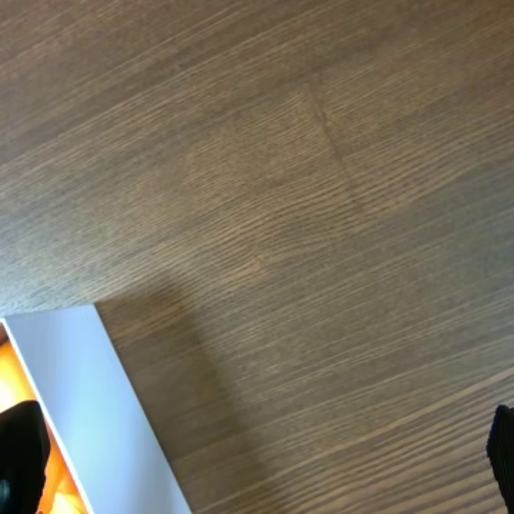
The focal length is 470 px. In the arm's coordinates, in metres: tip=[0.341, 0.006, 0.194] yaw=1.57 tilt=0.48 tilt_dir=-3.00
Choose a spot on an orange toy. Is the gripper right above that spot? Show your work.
Orange toy: pixel (3, 386)
Spot straight below the gripper: (304, 324)
Offset right in the picture ≈ -0.164 m
Offset up in the picture ≈ -0.031 m
Picture right, in the arm's axes = (cos(yaw), sin(yaw)) = (cos(1.57), sin(1.57)) = (0.001, 1.000)
Picture up, in the arm's axes = (-sin(yaw), cos(yaw)) = (-1.000, 0.001)
Move = offset right × picture right + offset up × picture up = -0.164 × (0.001, 1.000) + (-0.031) × (-1.000, 0.001) = (0.031, -0.164) m
Target = tip + move = (0.341, 0.006) + (0.031, -0.164) = (0.372, -0.158) m
Length of the move = √(0.031² + (-0.164)²) = 0.167 m
Lined up (within 0.02 m)? 0.167 ≥ 0.02, so no
